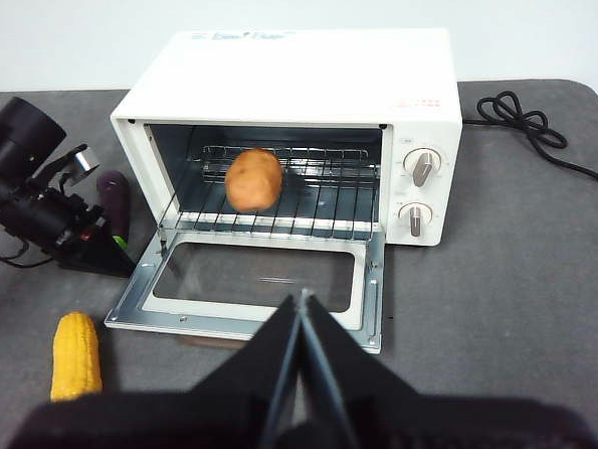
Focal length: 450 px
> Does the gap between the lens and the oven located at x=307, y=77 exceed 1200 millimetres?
No
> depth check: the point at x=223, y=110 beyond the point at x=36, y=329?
No
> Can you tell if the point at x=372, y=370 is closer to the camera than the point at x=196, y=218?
Yes
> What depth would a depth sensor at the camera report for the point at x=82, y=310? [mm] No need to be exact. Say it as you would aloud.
Five hundred fifty-four millimetres
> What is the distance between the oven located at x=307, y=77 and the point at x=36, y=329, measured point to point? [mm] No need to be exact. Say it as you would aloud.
Four hundred twenty-eight millimetres
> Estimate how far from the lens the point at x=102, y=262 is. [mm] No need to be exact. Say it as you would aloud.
Five hundred forty-one millimetres
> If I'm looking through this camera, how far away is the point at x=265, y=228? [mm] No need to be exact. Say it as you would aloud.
Five hundred seventy-eight millimetres
